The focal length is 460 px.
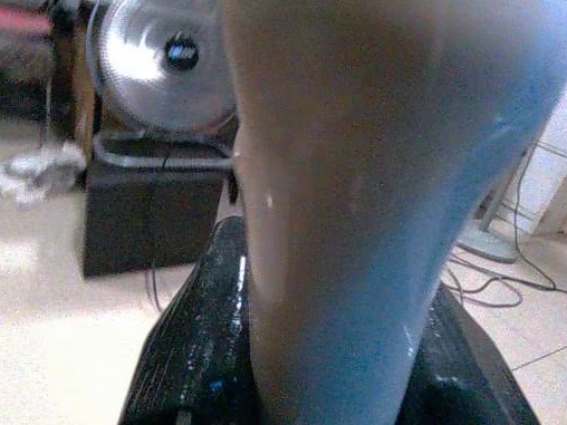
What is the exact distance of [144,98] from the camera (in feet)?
3.461

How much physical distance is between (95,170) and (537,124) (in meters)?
1.081

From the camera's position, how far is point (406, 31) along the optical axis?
4.8 cm

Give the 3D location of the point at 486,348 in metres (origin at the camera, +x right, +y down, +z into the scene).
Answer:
(0.028, 0.019, 0.064)

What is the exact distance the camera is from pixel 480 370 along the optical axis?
6.0 cm

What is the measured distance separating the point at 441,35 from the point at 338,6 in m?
0.011

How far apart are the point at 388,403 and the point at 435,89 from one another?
3.9 centimetres

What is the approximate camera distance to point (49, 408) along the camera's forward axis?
0.810m

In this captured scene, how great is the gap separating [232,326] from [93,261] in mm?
1117

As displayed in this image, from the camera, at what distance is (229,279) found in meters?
0.065

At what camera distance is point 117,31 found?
0.993 m

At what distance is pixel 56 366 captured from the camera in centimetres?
87.9

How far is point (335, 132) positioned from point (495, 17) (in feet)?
0.069

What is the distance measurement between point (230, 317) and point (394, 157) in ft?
0.096

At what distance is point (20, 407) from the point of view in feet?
2.618

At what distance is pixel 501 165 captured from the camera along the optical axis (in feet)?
0.205

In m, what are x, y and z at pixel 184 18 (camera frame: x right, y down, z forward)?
(-0.238, -0.464, 1.057)

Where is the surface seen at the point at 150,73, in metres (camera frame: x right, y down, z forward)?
(-0.314, -0.327, 1.038)
